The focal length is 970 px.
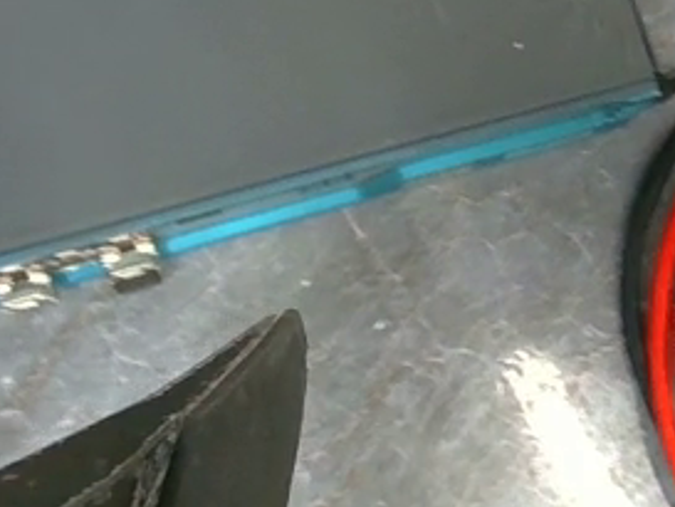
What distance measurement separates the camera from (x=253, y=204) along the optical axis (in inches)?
10.29

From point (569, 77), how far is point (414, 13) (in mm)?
47

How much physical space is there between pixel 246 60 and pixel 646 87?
111mm

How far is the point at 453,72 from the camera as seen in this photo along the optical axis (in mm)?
264

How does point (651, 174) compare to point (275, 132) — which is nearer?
point (275, 132)

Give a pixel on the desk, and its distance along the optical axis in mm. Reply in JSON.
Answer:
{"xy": [456, 436], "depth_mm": 293}

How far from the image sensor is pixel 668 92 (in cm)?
30.2

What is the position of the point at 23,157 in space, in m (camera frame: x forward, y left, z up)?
(0.260, 0.077, 0.024)

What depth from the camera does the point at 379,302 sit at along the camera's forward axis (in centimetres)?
29.8

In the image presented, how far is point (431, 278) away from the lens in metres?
0.30

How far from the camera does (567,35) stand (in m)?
0.27

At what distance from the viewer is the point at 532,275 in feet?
0.98

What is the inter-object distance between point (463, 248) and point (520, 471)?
0.07m

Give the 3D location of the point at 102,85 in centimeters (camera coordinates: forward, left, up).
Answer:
(26.3, 5.9, 4.4)

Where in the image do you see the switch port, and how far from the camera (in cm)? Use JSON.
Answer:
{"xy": [35, 283], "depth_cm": 27.9}

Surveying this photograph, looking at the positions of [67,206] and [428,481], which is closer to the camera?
[67,206]

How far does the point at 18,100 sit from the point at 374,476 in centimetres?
14.2

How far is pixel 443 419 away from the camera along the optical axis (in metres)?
0.29
